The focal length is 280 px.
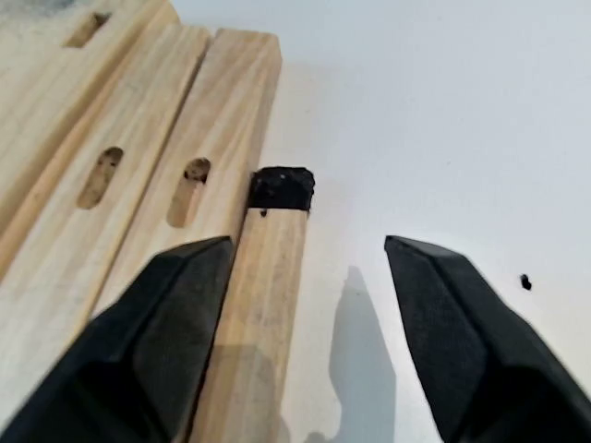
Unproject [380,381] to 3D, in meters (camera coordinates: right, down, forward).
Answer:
(0.029, 0.052, 0.100)

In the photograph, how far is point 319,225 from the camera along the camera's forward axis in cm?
12.6

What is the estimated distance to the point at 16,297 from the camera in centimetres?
9.9

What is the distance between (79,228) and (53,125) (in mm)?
53

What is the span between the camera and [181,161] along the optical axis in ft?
0.390

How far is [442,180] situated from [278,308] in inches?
3.85

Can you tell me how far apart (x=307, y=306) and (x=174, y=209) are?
2.59 inches

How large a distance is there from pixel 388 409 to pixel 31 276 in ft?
0.444

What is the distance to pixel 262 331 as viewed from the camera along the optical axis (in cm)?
9.9

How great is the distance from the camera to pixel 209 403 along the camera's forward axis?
0.089m

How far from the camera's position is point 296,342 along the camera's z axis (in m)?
0.106

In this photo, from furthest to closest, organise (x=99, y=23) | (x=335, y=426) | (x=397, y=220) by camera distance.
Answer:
(x=99, y=23)
(x=397, y=220)
(x=335, y=426)

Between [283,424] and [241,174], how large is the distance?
0.094 meters

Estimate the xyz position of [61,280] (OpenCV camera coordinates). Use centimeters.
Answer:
(-8.6, 1.6, 10.0)

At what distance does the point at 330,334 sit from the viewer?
107 mm

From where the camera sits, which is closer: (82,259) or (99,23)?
(82,259)

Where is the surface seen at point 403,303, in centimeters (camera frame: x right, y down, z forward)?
(3.2, 2.1, 8.8)

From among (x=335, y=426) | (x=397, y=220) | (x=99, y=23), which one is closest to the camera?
(x=335, y=426)

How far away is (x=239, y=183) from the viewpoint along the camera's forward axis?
116mm

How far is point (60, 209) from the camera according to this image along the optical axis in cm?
11.3

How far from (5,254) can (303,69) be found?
169 millimetres

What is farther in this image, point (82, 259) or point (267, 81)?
point (267, 81)
